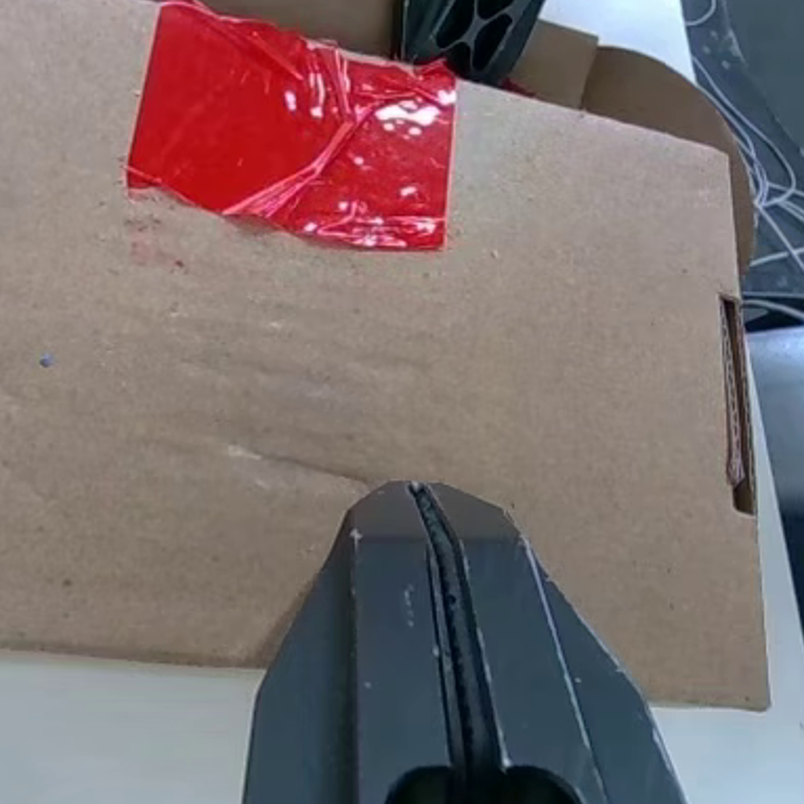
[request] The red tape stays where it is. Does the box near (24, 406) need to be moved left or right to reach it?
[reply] Right
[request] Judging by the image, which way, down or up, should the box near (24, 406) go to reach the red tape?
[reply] Up
